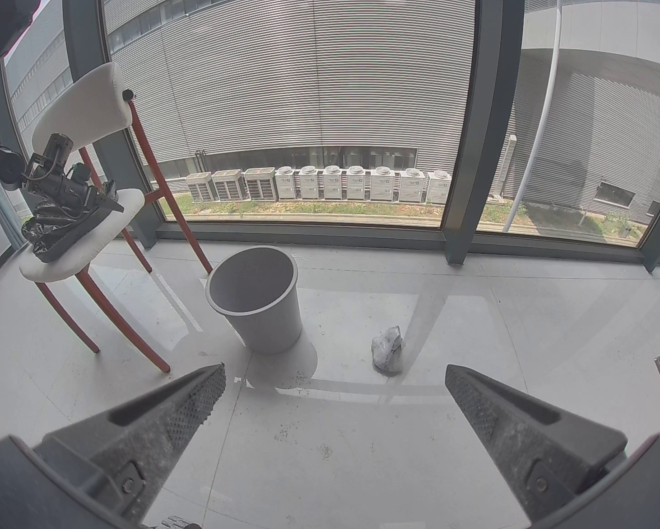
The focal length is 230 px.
Along the camera's viewing axis, the point at (447, 269) is 84.6 centimeters out.
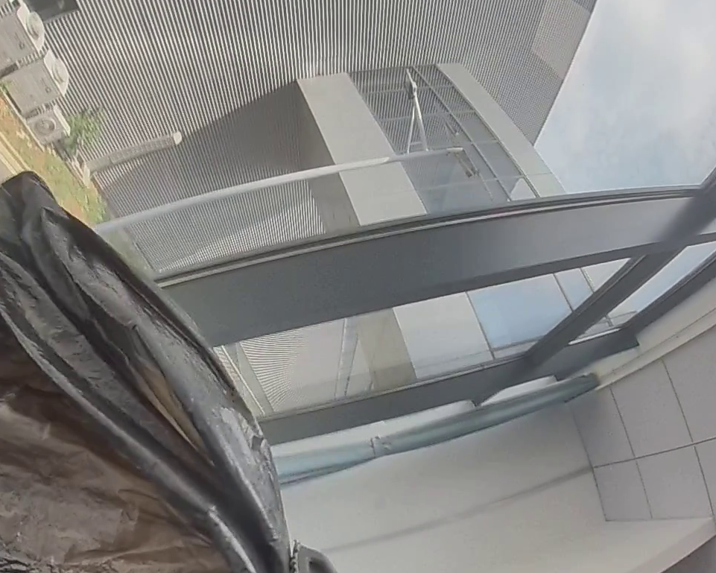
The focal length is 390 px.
Along the camera's viewing axis, the point at (395, 278) is 85.5 centimeters out.
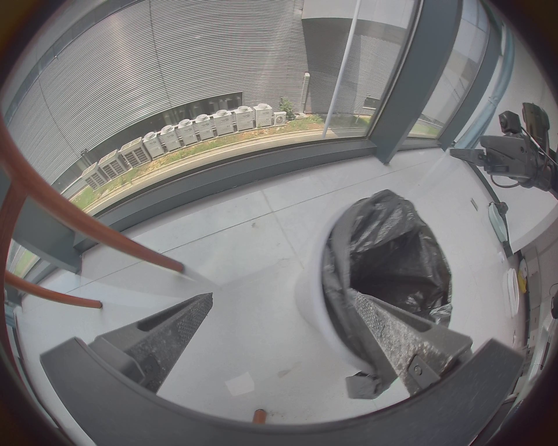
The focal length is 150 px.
Along the camera's viewing axis, the point at (191, 101) is 27.5 centimeters out.
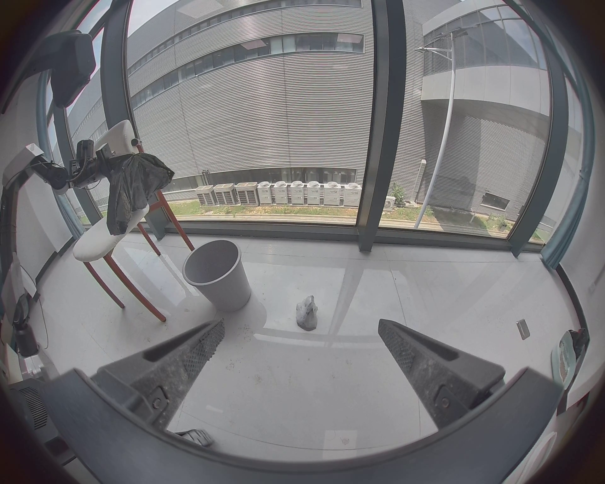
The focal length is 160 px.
Along the camera's viewing axis, the point at (281, 205) is 93.6 centimeters out.
